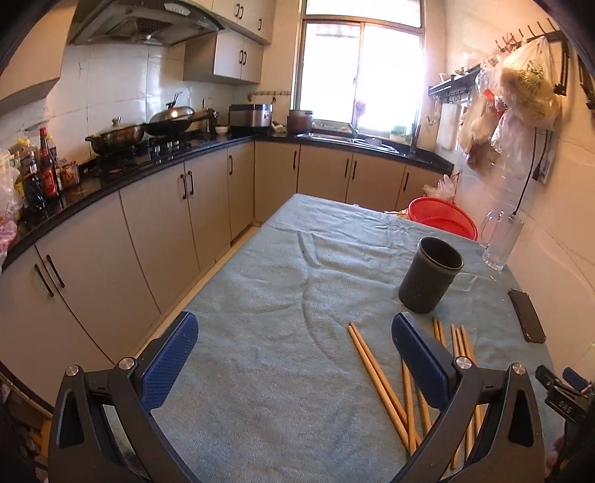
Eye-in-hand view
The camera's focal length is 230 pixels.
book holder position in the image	book holder not visible
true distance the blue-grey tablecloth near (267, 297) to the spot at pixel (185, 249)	0.971 m
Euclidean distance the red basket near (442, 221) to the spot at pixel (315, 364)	0.995 m
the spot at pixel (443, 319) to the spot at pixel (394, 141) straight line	1.858 m
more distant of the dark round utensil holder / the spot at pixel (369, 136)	the spot at pixel (369, 136)
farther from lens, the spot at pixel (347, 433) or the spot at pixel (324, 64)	the spot at pixel (324, 64)
